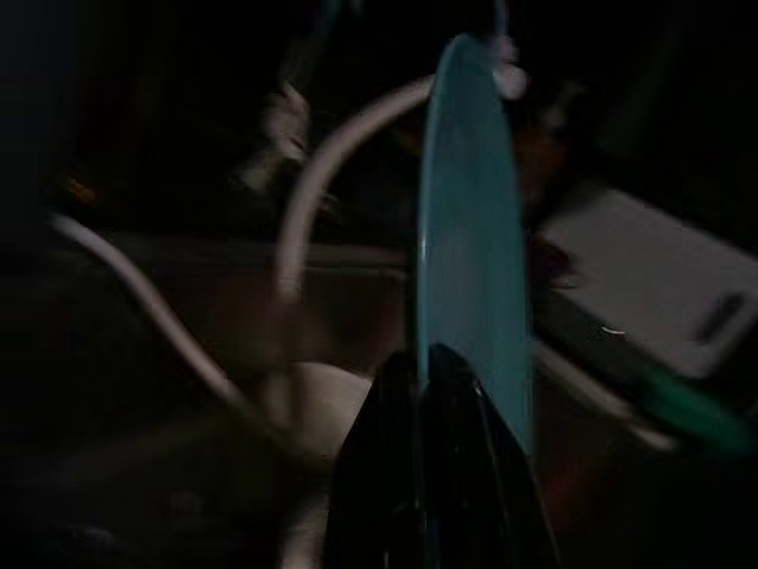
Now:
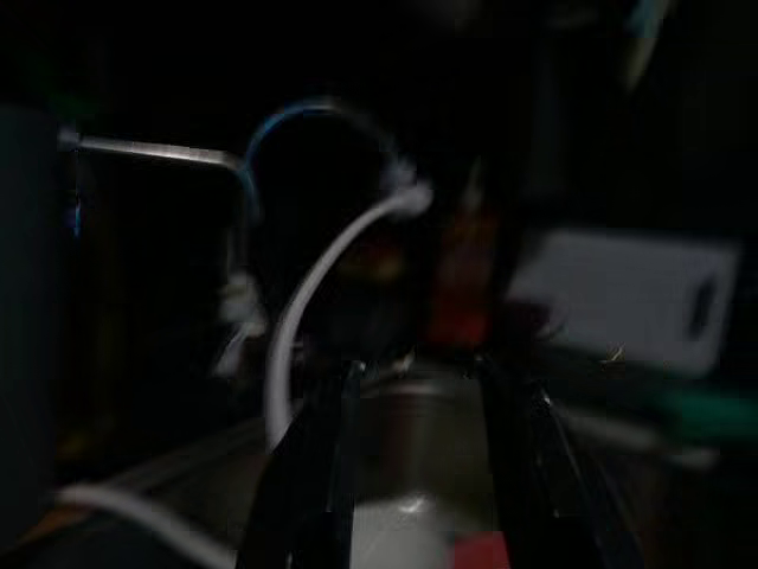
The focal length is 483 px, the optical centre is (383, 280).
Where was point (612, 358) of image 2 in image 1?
[614, 331]
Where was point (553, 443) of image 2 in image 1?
on the gripper
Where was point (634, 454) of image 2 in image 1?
[601, 416]
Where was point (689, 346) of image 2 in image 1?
[692, 347]
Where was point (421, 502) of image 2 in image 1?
hidden
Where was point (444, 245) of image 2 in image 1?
hidden
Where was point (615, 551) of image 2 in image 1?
on the gripper
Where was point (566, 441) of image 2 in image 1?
on the gripper
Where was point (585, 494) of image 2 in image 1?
on the gripper
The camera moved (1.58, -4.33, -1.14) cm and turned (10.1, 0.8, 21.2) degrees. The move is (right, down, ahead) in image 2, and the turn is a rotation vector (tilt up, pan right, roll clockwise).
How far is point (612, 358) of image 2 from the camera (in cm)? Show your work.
Match in image 1: (614, 331)
Lens distortion: small
Without the rotation = (614, 331) rotated by (-10.1, -0.8, -21.2) degrees = (629, 329)
Disparity in y = 329 - 358 = -29 px
Pixels from centre = 329 - 280 = 49 px
Depth = (focal length * move down - pixels from centre * move ahead) / disparity = (483 * (-4.33) - 49 * (-1.14)) / (-29) = (-2091.39 - (-55.86)) / (-29) = -2035.53 / (-29) = 70.2 cm
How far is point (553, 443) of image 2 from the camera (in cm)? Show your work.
Match in image 1: it moves with the camera, so can't triangulate
Depth ~ 7.8 cm
